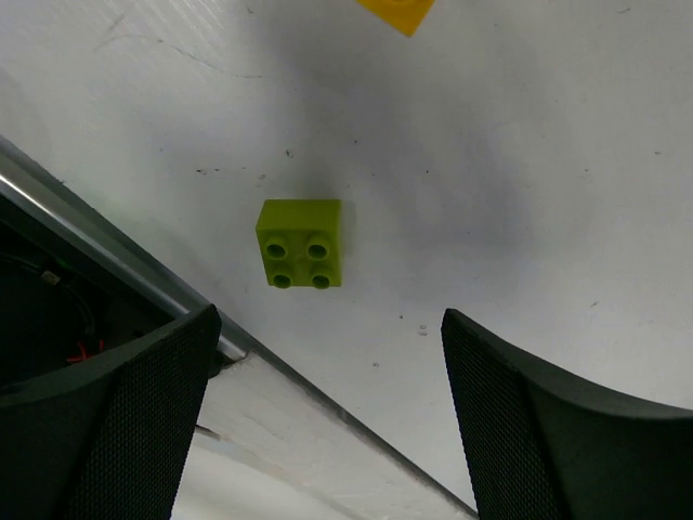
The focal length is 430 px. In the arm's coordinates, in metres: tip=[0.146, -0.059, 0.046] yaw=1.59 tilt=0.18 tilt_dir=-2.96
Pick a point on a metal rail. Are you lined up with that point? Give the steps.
Metal rail: at (120, 272)
Where the gripper would land: (332, 267)
Error right in the picture ≈ -0.103 m
Error up in the picture ≈ -0.024 m
Picture right, in the arm's axes = (cos(yaw), sin(yaw)) = (cos(1.59), sin(1.59)) = (-0.019, 1.000)
Picture up, in the arm's axes = (-sin(yaw), cos(yaw)) = (-1.000, -0.019)
Move = error right * picture right + error up * picture up = -0.103 * (-0.019, 1.000) + (-0.024) * (-1.000, -0.019) = (0.026, -0.103) m
New position = tip + move = (0.146, -0.059) + (0.026, -0.103) = (0.172, -0.162) m
Distance to move = sqrt(0.026^2 + (-0.103)^2) = 0.106 m
Lined up (within 0.02 m)? 0.106 >= 0.02, so no
